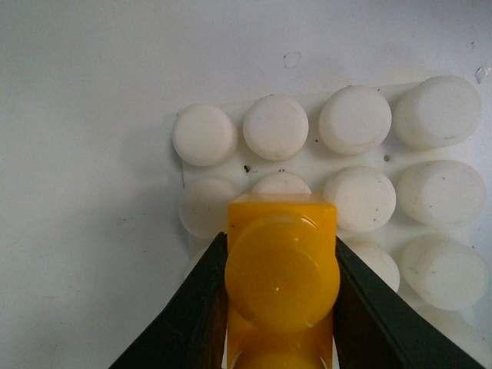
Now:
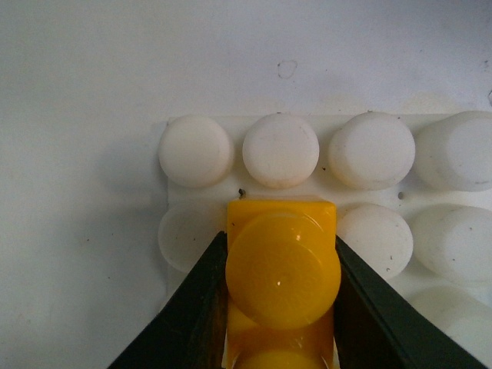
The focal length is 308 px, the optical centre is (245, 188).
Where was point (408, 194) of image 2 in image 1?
[392, 155]
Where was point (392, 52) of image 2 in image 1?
[370, 30]
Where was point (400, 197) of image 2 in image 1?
[385, 159]
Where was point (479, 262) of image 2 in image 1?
[452, 206]
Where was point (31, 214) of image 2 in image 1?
[70, 203]
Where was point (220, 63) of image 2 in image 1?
[218, 55]
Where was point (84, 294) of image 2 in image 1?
[121, 267]
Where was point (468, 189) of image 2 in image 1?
[439, 145]
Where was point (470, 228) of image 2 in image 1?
[443, 178]
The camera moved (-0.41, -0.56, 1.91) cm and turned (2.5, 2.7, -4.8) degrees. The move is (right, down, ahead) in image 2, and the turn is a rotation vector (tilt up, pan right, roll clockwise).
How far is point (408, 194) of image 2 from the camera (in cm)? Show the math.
Match in image 1: (392, 155)
Lens distortion: small
With the camera's turn undone = (392, 155) rotated by (-2.5, -2.7, 4.8) degrees = (376, 181)
Shift in x = 376 − 408 = -32 px
Pixels from centre = 376 − 245 = 131 px
Depth = (focal length × move right − pixels from centre × move ahead) ÷ shift = (308 × (-0.41) − 131 × 1.91) ÷ (-32) = (-126.28 − 250.21) ÷ (-32) = -376.49 ÷ (-32) = 11.8 cm
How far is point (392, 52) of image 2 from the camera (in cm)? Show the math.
Match in image 1: (370, 30)
Lens distortion: small
With the camera's turn undone = (370, 30) rotated by (-2.5, -2.7, 4.8) degrees = (363, 59)
Shift in x = 363 − 392 = -29 px
Pixels from centre = 363 − 245 = 118 px
Depth = (focal length × move right − pixels from centre × move ahead) ÷ shift = (308 × (-0.41) − 118 × 1.91) ÷ (-29) = (-126.28 − 225.38) ÷ (-29) = -351.66 ÷ (-29) = 12.1 cm
